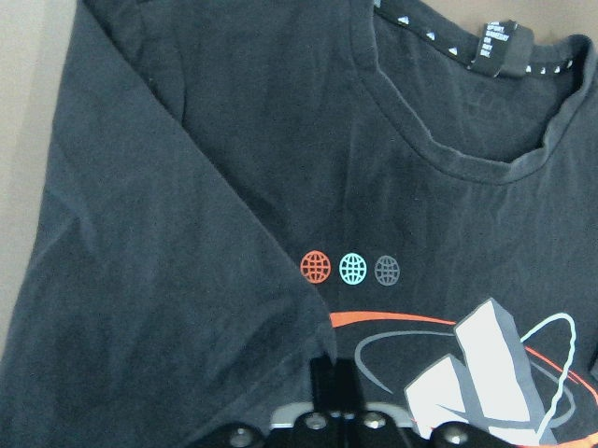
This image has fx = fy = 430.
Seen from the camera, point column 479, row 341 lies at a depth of 26.2 cm.
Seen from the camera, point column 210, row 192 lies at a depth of 20.4 cm.
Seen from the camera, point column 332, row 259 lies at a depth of 23.5 cm.
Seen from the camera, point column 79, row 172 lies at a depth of 19.1 cm.
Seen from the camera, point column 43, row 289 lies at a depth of 18.1 cm.
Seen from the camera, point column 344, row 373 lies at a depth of 13.6 cm.
